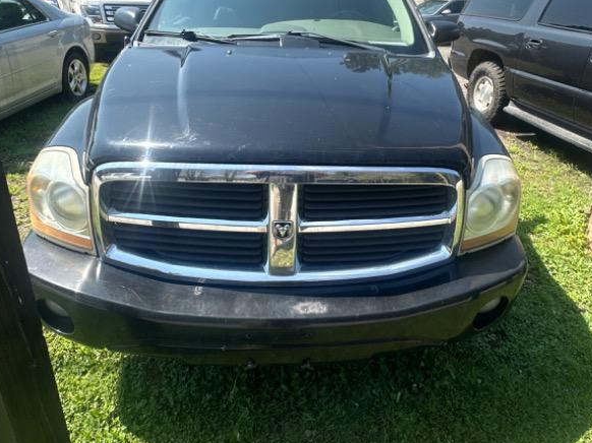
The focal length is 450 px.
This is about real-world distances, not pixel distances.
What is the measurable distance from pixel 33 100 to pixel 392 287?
523cm

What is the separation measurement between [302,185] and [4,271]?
2.72ft

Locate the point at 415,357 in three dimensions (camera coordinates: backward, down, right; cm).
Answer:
(-225, 63, 58)

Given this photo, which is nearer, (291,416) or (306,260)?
(306,260)

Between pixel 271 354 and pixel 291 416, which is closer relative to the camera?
pixel 271 354

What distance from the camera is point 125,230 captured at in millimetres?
1593

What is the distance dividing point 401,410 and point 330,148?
1.21 metres

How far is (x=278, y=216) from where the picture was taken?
1490 mm

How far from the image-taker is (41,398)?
1376 mm

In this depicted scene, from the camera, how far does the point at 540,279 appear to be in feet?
8.93

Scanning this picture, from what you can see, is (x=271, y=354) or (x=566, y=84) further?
(x=566, y=84)

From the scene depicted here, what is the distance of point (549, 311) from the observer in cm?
250

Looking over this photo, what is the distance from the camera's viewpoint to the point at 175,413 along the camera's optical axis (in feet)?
6.67

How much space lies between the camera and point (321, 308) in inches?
59.3

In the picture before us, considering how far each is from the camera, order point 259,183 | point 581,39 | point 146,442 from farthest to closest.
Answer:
point 581,39 > point 146,442 > point 259,183

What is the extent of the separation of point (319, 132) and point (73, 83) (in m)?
5.77

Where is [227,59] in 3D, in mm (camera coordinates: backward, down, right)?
(-1984, -749, -311)

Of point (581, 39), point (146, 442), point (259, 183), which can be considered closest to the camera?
point (259, 183)

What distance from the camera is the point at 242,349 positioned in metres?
1.55

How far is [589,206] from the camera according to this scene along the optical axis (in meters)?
3.44

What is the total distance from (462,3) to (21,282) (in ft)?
40.4

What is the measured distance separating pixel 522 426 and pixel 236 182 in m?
1.56

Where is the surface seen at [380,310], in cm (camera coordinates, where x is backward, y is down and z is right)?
(-151, 28, 28)
